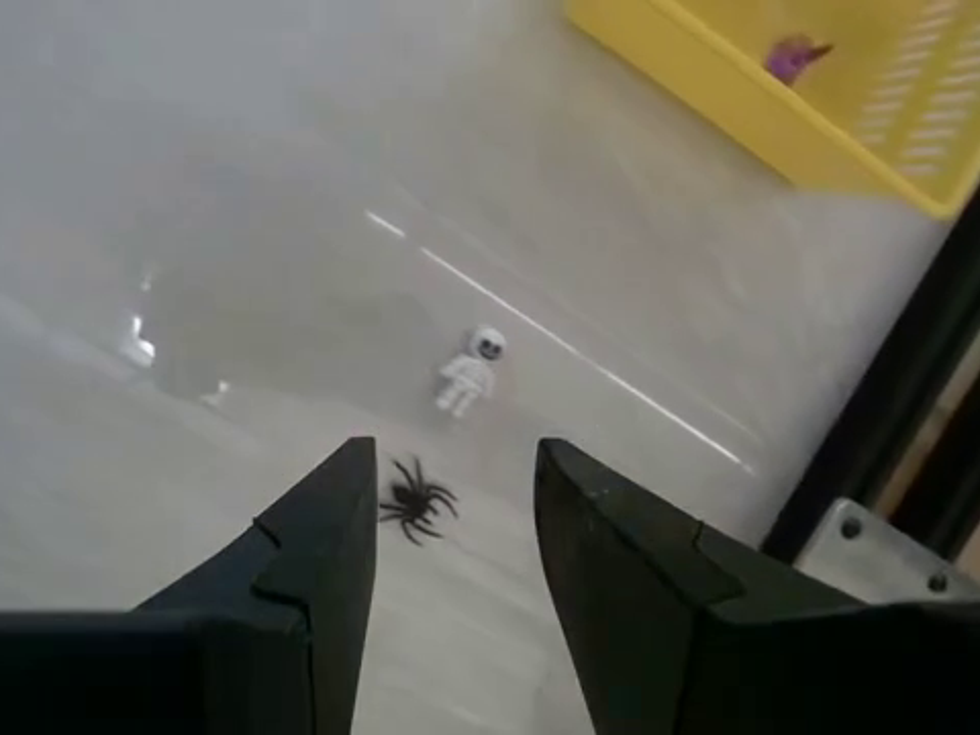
**Question:** What is the forward (approach-axis) distance from the jaw tips to the black spider, in inches? Roughly is fine.
**Answer:** 5

**Question:** The black spider: how far above or below the gripper axis, as the wrist camera sees it, in inches? Roughly is fine. Positive means down.
**Answer:** 3

